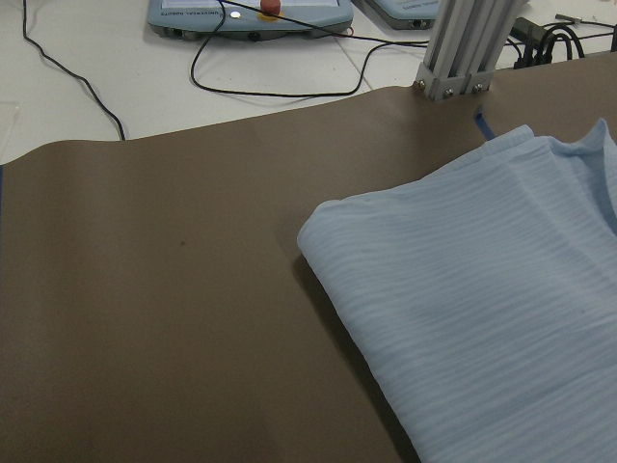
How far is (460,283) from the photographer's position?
0.30m

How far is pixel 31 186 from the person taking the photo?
33.1 cm

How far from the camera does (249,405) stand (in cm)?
24.8

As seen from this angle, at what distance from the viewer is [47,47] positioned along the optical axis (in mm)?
622

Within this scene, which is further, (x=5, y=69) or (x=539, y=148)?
(x=5, y=69)

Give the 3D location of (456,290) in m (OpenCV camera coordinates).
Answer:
(0.098, 0.038, 0.298)

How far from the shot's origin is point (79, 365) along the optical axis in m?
0.26

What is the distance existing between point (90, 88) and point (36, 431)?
466 millimetres

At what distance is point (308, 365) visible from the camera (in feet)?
0.87

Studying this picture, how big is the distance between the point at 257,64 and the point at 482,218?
417mm

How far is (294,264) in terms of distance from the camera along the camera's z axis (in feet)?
1.01

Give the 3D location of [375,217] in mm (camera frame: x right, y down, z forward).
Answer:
(47, -12, 319)

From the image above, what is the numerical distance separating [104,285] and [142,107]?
0.34 metres

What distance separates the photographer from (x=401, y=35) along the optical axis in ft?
2.27

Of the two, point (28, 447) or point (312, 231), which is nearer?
point (28, 447)

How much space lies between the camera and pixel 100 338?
26.5 centimetres

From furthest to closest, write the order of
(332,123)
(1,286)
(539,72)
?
1. (539,72)
2. (332,123)
3. (1,286)

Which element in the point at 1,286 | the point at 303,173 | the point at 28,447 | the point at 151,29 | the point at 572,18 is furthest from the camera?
the point at 572,18

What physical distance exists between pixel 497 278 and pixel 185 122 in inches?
15.87

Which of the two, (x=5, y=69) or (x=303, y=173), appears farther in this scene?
(x=5, y=69)

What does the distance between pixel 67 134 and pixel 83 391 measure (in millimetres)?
374

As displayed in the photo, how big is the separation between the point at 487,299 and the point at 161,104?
45.3cm

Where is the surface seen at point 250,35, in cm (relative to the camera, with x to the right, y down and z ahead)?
(-8.5, -28.8, 64.8)
